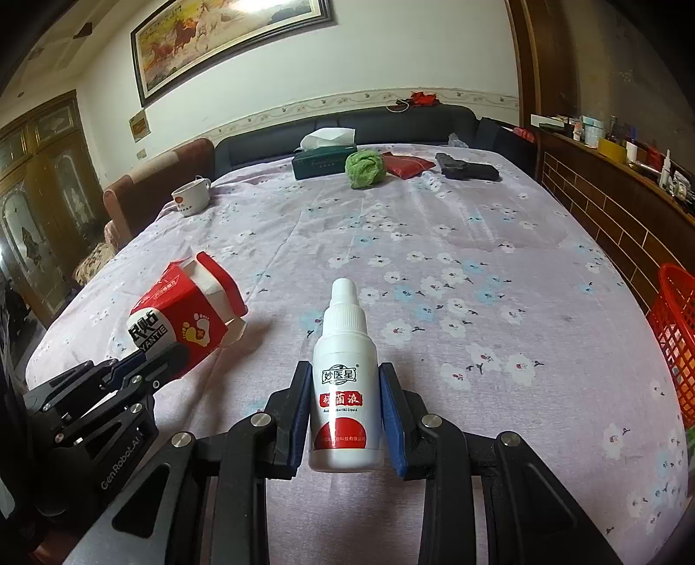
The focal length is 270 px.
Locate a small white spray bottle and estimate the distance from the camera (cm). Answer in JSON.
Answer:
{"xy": [345, 391], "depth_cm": 9.5}

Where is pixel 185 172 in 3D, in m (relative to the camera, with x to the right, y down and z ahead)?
(-1.116, -0.904, 1.495)

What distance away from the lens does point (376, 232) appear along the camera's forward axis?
30.6cm

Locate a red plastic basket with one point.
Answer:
(676,330)

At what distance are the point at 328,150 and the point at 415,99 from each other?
1.256 metres

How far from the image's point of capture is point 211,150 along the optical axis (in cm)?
166.3

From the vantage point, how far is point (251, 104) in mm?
1484

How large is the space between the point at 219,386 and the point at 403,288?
0.554 feet

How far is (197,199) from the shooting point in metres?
0.492

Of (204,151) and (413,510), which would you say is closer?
(413,510)

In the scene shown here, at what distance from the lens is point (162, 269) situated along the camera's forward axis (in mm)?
329

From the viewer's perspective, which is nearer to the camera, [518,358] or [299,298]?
[518,358]

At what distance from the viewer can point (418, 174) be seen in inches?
17.89

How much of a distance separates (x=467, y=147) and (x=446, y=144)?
167 millimetres

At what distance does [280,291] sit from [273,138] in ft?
5.376

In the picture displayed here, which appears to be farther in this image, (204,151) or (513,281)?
(204,151)

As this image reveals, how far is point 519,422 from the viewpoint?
4.78 inches

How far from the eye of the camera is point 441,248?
0.863 ft

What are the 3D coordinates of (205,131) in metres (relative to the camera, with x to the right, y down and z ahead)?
(-1.126, -1.384, 1.658)
